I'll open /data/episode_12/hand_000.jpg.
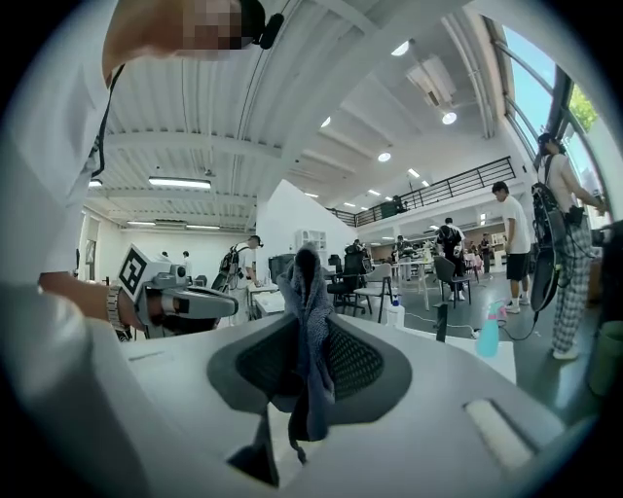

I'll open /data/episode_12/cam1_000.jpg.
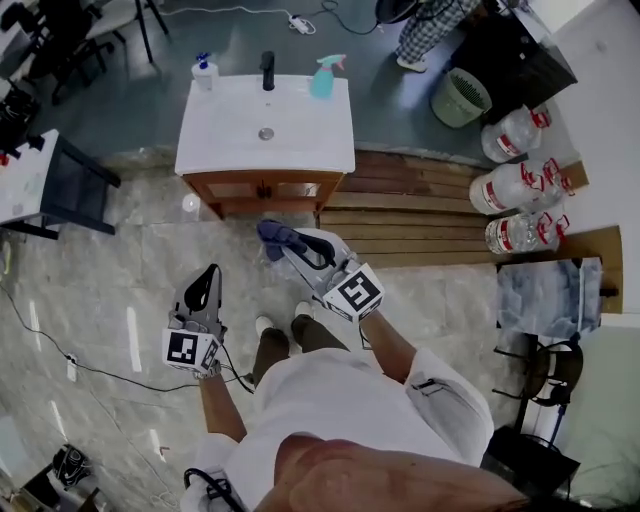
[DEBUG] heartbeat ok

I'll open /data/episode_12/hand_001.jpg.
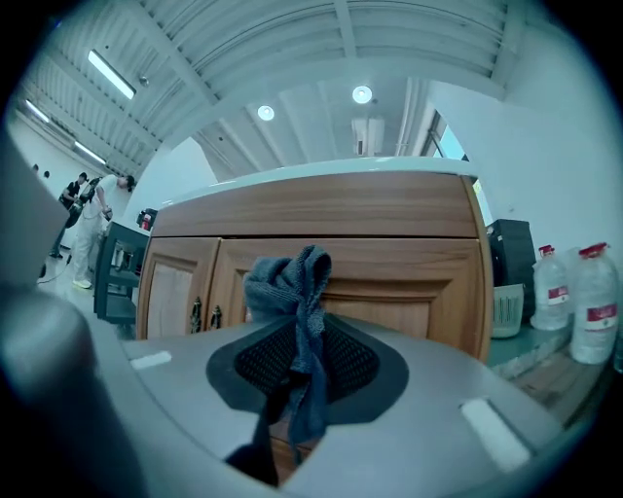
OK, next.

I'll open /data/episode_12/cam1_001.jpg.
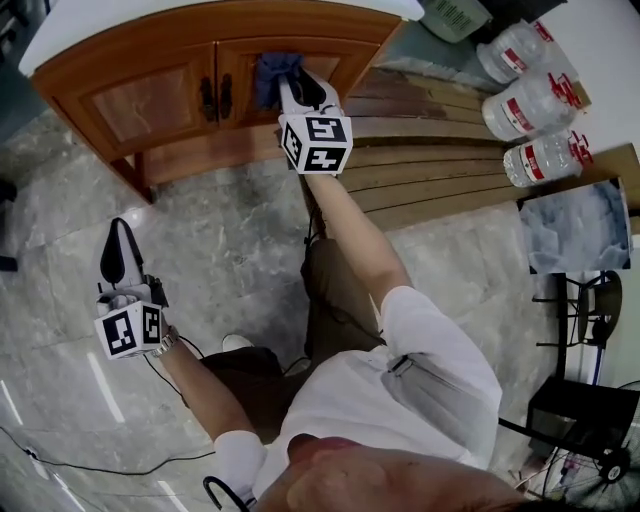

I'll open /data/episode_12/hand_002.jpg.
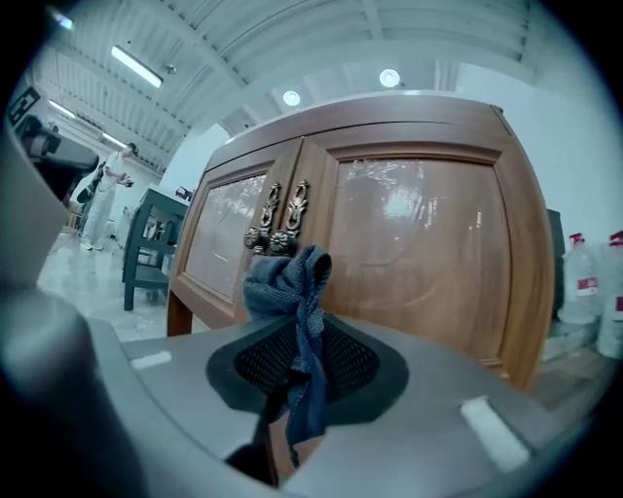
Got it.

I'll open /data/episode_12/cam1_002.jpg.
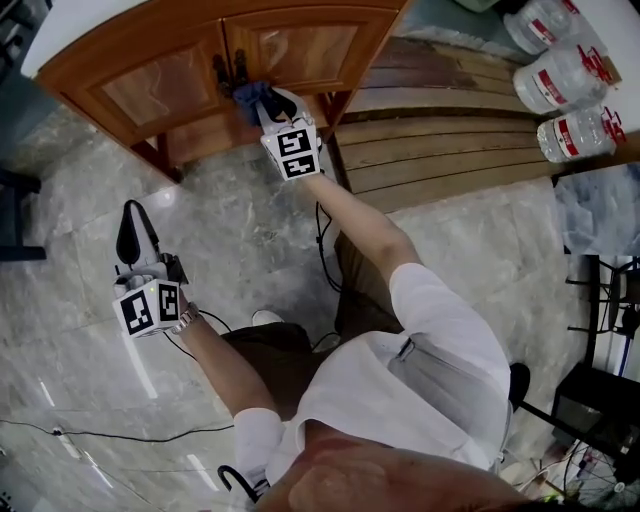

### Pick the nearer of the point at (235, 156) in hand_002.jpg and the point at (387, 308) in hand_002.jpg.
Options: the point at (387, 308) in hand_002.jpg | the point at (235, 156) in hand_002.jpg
the point at (387, 308) in hand_002.jpg

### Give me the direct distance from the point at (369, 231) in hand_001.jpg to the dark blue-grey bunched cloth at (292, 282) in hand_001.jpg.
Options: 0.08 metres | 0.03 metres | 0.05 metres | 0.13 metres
0.08 metres

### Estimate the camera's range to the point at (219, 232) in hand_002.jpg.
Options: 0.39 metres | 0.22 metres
0.22 metres

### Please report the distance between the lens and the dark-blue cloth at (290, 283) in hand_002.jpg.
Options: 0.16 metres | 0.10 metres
0.10 metres

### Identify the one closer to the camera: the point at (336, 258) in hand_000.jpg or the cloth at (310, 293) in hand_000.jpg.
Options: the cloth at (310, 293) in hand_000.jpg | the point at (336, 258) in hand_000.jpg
the cloth at (310, 293) in hand_000.jpg

